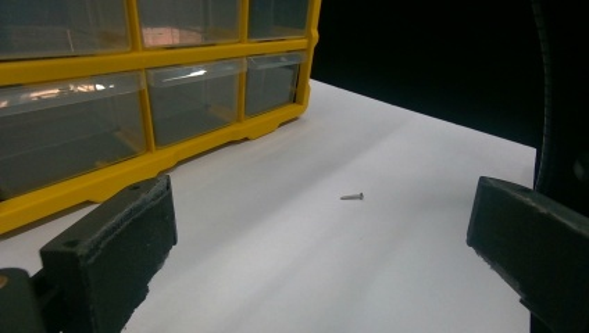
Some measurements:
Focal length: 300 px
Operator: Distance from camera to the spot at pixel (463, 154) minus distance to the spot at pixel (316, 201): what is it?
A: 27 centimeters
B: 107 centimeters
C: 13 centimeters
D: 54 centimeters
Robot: C: 13 centimeters
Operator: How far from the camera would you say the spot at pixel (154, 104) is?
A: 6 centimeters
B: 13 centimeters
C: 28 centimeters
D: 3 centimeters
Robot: C: 28 centimeters
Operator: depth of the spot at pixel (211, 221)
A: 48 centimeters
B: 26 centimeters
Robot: B: 26 centimeters
